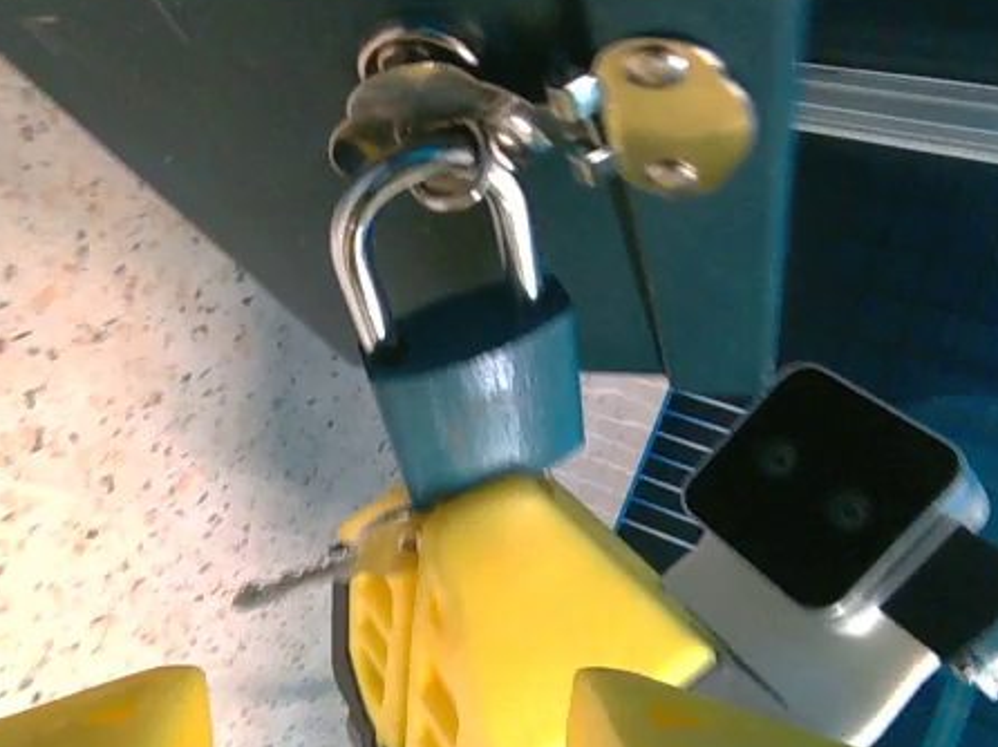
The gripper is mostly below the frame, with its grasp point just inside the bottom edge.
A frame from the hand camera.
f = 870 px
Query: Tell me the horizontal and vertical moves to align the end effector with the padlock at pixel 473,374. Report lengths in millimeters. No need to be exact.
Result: Right: 9 mm / up: 31 mm.
